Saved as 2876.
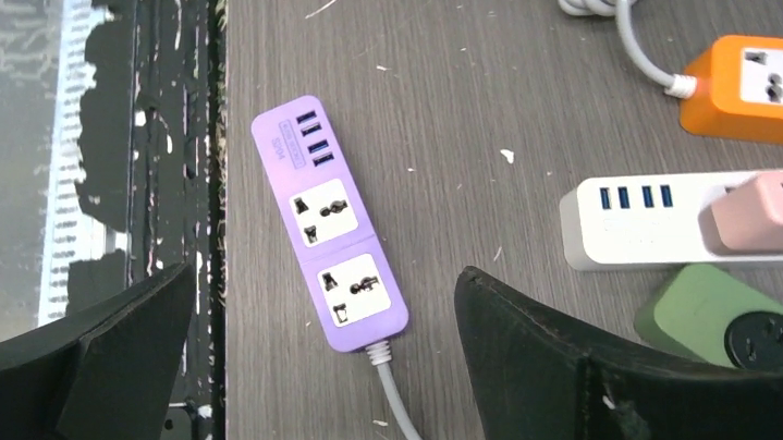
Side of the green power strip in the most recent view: right.
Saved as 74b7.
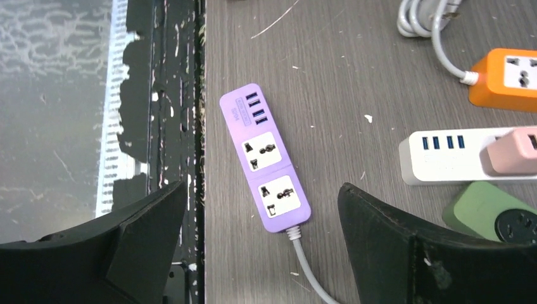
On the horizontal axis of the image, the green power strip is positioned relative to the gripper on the right.
